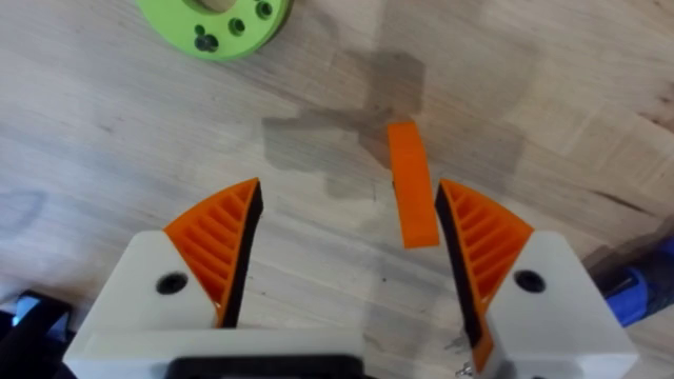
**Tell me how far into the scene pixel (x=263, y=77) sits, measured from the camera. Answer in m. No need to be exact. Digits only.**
0.26

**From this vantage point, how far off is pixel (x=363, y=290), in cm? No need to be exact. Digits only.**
35

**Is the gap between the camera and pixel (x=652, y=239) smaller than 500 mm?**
Yes.

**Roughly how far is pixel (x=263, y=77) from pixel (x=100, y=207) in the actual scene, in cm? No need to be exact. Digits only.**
18

